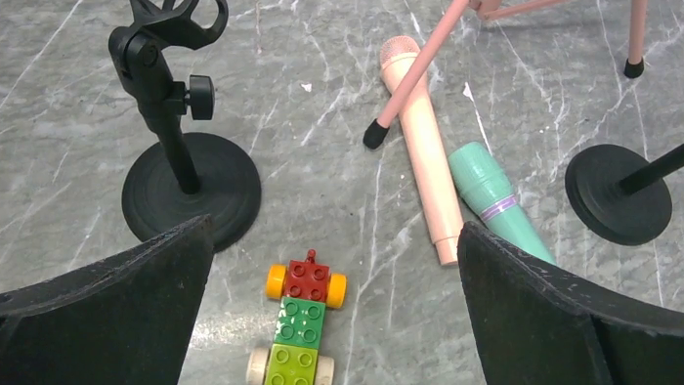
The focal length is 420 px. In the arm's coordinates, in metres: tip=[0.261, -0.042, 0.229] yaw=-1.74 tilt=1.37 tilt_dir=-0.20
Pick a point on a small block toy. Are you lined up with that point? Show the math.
Small block toy: pixel (299, 317)
Spot straight below the gripper: (306, 312)
Offset right in the image ≈ -0.005 m
Offset up in the image ≈ -0.003 m
Image right, in the arm's axes = (cos(yaw), sin(yaw)) = (cos(-1.74), sin(-1.74)) = (-0.168, -0.986)
Image up, in the arm's axes = (-sin(yaw), cos(yaw)) = (0.986, -0.168)
Move = offset right × image right + offset up × image up = -0.005 × (-0.168, -0.986) + (-0.003) × (0.986, -0.168) = (-0.002, 0.005) m
Target = tip + move = (0.261, -0.042) + (-0.002, 0.005) = (0.259, -0.037) m
Distance to move = √((-0.002)² + 0.005²) = 0.005 m
Lined up (within 0.02 m)? 0.005 < 0.02, so yes
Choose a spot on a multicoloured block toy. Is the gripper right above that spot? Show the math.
Multicoloured block toy: pixel (287, 370)
Spot straight below the gripper: (306, 312)
Offset right in the image ≈ -0.011 m
Offset up in the image ≈ -0.038 m
Image right, in the arm's axes = (cos(yaw), sin(yaw)) = (cos(-1.74), sin(-1.74)) = (-0.168, -0.986)
Image up, in the arm's axes = (-sin(yaw), cos(yaw)) = (0.986, -0.168)
Move = offset right × image right + offset up × image up = -0.011 × (-0.168, -0.986) + (-0.038) × (0.986, -0.168) = (-0.036, 0.017) m
Target = tip + move = (0.261, -0.042) + (-0.036, 0.017) = (0.225, -0.025) m
Distance to move = √((-0.036)² + 0.017²) = 0.040 m
Lined up (within 0.02 m)? 0.040 ≥ 0.02, so no
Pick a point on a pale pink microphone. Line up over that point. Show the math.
Pale pink microphone: pixel (400, 49)
Spot straight below the gripper: (306, 312)
Offset right in the image ≈ 0.077 m
Offset up in the image ≈ 0.255 m
Image right, in the arm's axes = (cos(yaw), sin(yaw)) = (cos(-1.74), sin(-1.74)) = (-0.168, -0.986)
Image up, in the arm's axes = (-sin(yaw), cos(yaw)) = (0.986, -0.168)
Move = offset right × image right + offset up × image up = 0.077 × (-0.168, -0.986) + 0.255 × (0.986, -0.168) = (0.238, -0.119) m
Target = tip + move = (0.261, -0.042) + (0.238, -0.119) = (0.499, -0.161) m
Distance to move = √(0.238² + (-0.119)²) = 0.266 m
Lined up already (within 0.02 m)? 0.266 ≥ 0.02, so no
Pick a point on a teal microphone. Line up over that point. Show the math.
Teal microphone: pixel (481, 181)
Spot straight below the gripper: (306, 312)
Offset right in the image ≈ 0.149 m
Offset up in the image ≈ 0.120 m
Image right, in the arm's axes = (cos(yaw), sin(yaw)) = (cos(-1.74), sin(-1.74)) = (-0.168, -0.986)
Image up, in the arm's axes = (-sin(yaw), cos(yaw)) = (0.986, -0.168)
Move = offset right × image right + offset up × image up = 0.149 × (-0.168, -0.986) + 0.120 × (0.986, -0.168) = (0.093, -0.167) m
Target = tip + move = (0.261, -0.042) + (0.093, -0.167) = (0.354, -0.209) m
Distance to move = √(0.093² + (-0.167)²) = 0.191 m
Lined up already (within 0.02 m)? 0.191 ≥ 0.02, so no
